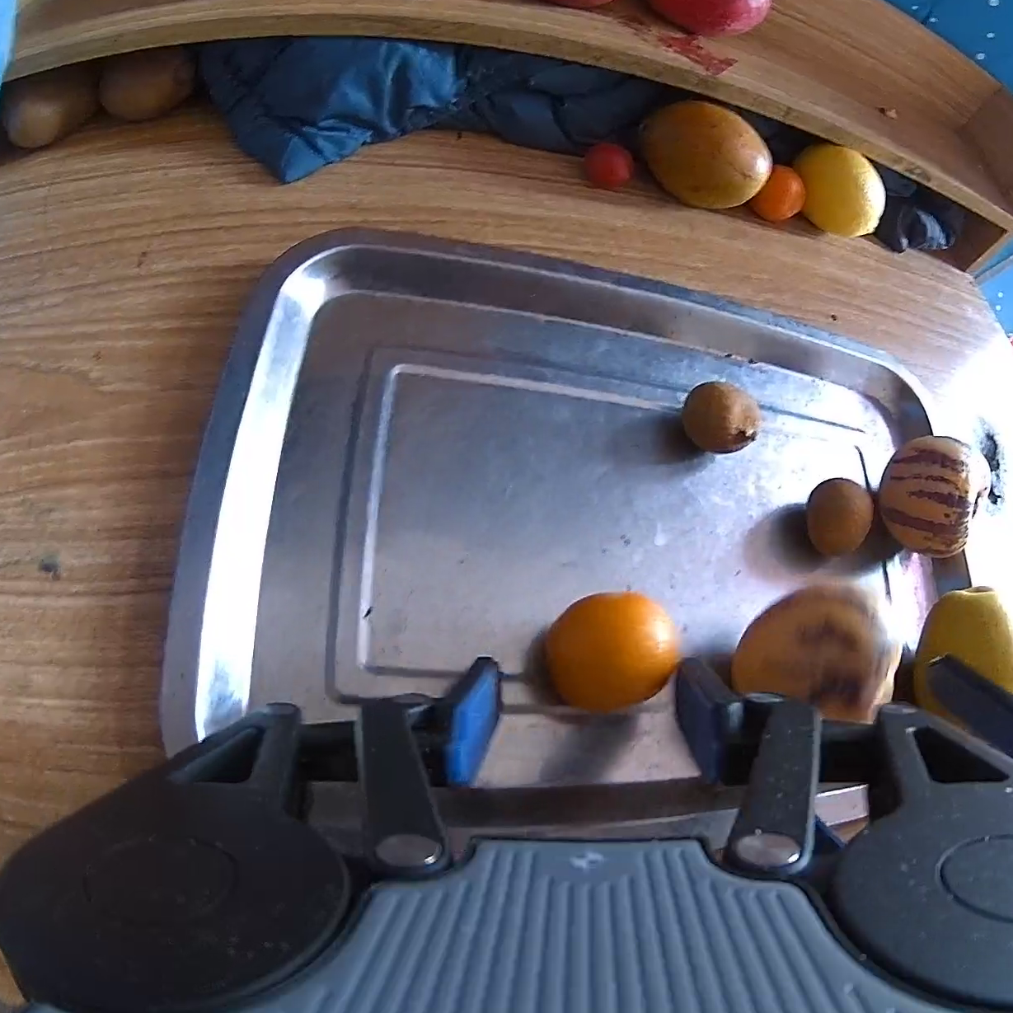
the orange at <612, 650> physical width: 37mm.
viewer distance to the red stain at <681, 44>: 243mm.
